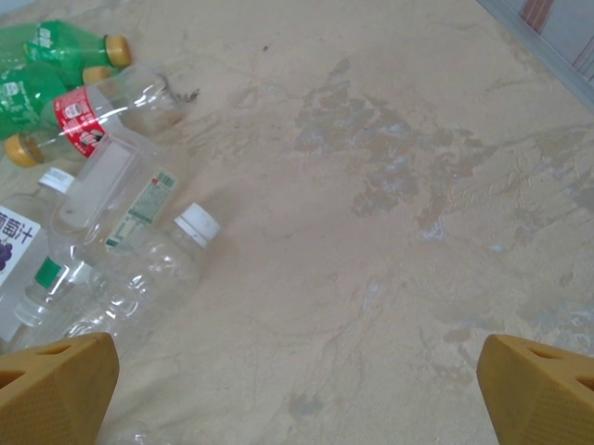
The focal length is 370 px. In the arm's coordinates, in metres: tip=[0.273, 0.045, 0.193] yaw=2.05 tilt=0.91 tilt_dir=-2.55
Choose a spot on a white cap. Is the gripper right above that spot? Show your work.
White cap: at (198, 224)
Where the gripper would land: (336, 374)
Gap right in the image ≈ -0.094 m
Gap up in the image ≈ 0.099 m
Image right, in the arm's axes = (cos(yaw), sin(yaw)) = (cos(2.05), sin(2.05)) = (-0.461, 0.887)
Image up, in the arm's axes = (-sin(yaw), cos(yaw)) = (-0.887, -0.461)
Move = gap right × image right + gap up × image up = -0.094 × (-0.461, 0.887) + 0.099 × (-0.887, -0.461) = (-0.044, -0.129) m
Target = tip + move = (0.273, 0.045) + (-0.044, -0.129) = (0.229, -0.084) m
Distance to move = √((-0.044)² + (-0.129)²) = 0.136 m
Lined up (within 0.02 m)? 0.136 ≥ 0.02, so no
